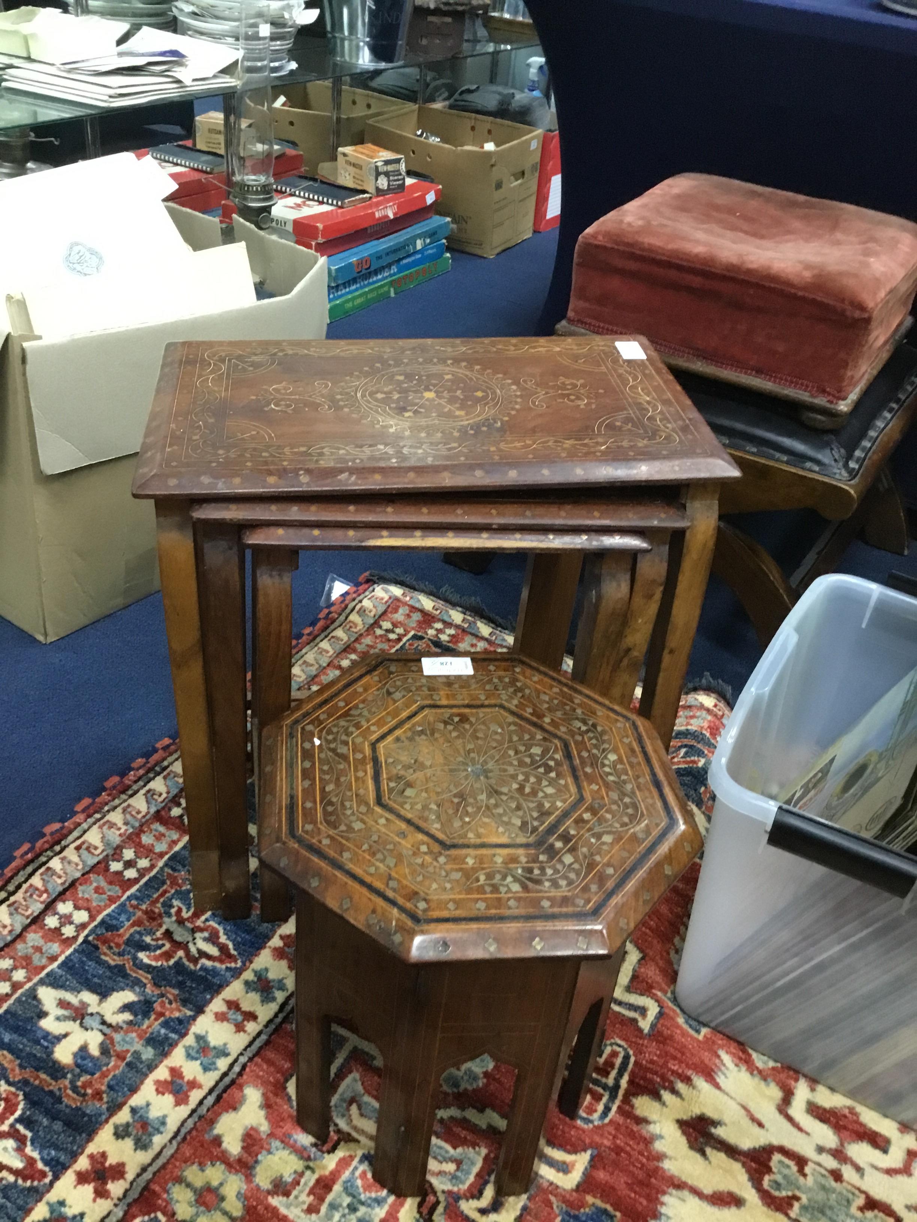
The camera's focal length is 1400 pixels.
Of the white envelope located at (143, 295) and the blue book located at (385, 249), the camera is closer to the white envelope.
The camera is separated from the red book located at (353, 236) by 2.10 meters.
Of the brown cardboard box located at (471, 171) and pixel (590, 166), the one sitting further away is the brown cardboard box located at (471, 171).
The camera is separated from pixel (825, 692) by 1.32 meters.
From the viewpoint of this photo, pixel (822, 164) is 1.58 meters away.
